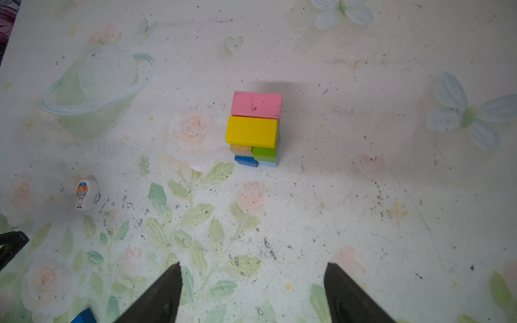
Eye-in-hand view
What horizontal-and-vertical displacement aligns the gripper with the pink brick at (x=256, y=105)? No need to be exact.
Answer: Right 1cm, then up 5cm.
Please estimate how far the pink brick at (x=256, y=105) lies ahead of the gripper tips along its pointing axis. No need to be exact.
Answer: 17cm.
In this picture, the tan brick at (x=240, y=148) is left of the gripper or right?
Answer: Left.
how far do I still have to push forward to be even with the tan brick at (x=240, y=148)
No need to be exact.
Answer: 16cm.
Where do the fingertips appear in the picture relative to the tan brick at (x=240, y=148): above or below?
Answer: Below.
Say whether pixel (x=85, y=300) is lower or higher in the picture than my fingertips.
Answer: Lower.
